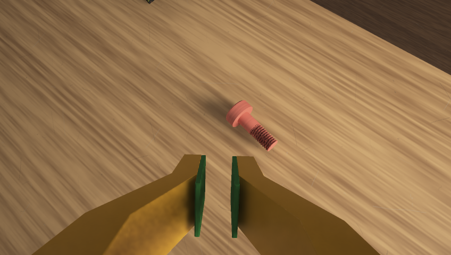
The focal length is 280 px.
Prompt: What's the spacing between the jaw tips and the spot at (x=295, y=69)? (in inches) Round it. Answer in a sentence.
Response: The separation between the fingertips and the spot at (x=295, y=69) measures 9 in.

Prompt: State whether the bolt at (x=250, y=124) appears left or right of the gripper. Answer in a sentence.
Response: In this image, the bolt at (x=250, y=124) sits on the gripper's right.

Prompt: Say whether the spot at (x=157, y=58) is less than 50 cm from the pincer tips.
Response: Yep.

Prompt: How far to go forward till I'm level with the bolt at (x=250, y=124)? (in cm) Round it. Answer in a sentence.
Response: Only counting the approach direction, the bolt at (x=250, y=124) is forward of the fingertip plane by 16 cm.

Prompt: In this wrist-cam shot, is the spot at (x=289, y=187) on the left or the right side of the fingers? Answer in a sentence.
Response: To reach the spot at (x=289, y=187), the hand has to go right.

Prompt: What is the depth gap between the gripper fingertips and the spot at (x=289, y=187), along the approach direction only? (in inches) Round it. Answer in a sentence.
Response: The remaining forward travel before the fingers are even with the spot at (x=289, y=187) is 6 in.

